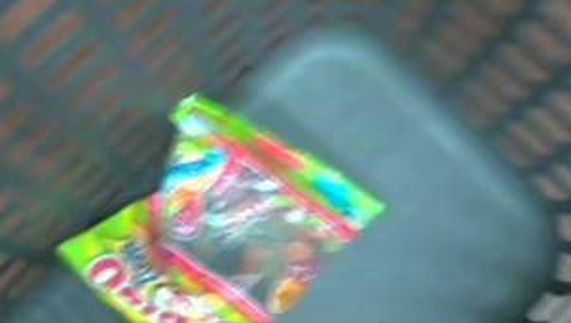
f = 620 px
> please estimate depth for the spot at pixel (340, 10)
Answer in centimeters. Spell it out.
thirty-nine centimetres
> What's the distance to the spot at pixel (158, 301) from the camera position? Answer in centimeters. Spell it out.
thirty-five centimetres
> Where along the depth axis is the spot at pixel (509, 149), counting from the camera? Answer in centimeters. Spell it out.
thirty-nine centimetres
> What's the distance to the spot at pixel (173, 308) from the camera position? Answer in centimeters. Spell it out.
thirty-five centimetres
